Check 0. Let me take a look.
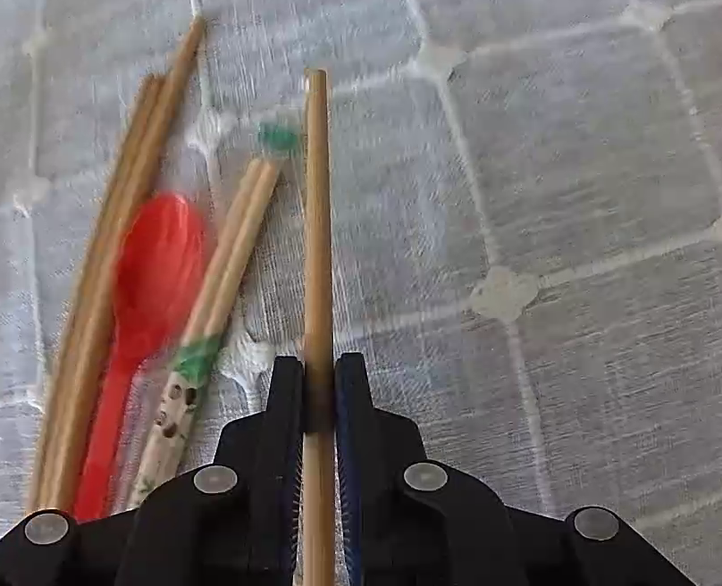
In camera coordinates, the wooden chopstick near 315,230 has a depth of 5 inches.
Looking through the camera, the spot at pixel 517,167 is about 6 inches away.
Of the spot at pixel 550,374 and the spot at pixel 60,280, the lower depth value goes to the spot at pixel 550,374.
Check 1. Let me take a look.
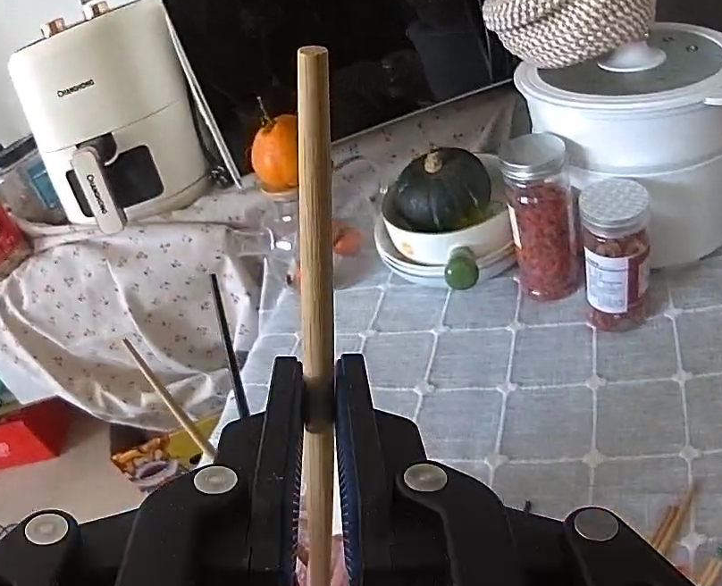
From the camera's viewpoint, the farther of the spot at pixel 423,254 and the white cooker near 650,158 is the spot at pixel 423,254.
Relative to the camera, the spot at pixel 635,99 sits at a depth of 15 inches.
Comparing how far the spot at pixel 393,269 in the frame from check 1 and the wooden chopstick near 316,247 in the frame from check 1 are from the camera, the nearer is the wooden chopstick near 316,247 in the frame from check 1.
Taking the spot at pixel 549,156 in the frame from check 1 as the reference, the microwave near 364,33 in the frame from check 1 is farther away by 6 inches.
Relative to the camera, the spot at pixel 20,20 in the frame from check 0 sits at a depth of 7 inches.
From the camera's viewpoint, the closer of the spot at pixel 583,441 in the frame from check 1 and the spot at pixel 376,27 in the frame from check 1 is the spot at pixel 583,441 in the frame from check 1.
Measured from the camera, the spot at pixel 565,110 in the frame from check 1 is 16 inches away.
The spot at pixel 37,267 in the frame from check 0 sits 6 inches from the camera.
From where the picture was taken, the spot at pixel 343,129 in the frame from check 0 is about 6 inches away.
